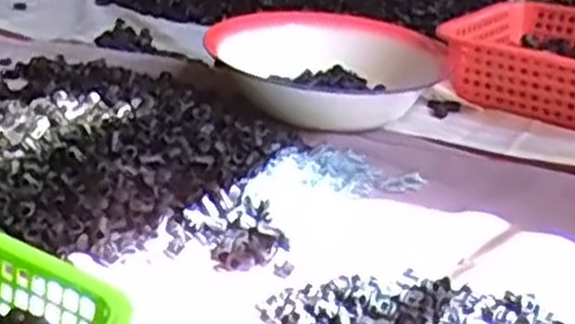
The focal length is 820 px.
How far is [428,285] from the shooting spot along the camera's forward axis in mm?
564

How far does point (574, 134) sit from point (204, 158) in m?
0.41

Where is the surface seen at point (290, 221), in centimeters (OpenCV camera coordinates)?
(0.2, 4.8, 65.1)

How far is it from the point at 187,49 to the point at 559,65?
19.89 inches

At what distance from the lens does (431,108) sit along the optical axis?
0.93 metres

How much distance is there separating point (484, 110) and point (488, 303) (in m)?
0.42

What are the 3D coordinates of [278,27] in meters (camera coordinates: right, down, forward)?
(-0.010, -0.161, 0.980)

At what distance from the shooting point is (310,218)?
2.199ft

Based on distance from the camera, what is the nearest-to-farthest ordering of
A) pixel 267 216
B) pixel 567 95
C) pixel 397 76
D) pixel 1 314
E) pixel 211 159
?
1. pixel 1 314
2. pixel 267 216
3. pixel 211 159
4. pixel 567 95
5. pixel 397 76

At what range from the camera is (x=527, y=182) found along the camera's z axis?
28.68 inches

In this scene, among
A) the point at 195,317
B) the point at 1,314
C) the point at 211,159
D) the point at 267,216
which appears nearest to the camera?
the point at 1,314

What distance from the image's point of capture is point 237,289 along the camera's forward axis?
58.2cm

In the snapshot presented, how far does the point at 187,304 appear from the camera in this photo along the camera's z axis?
57.5 cm

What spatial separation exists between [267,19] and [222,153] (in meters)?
0.29

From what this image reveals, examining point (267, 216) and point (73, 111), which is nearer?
point (267, 216)

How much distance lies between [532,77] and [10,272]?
24.65 inches

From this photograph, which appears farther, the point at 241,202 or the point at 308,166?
the point at 308,166

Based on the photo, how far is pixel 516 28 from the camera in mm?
1071

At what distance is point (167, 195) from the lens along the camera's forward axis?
677 mm

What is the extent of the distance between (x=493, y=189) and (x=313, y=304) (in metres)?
0.26

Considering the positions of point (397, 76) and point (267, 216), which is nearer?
point (267, 216)

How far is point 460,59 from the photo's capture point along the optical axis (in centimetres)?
94.6

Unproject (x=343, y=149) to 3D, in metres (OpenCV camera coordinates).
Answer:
(0.055, -0.012, 0.803)
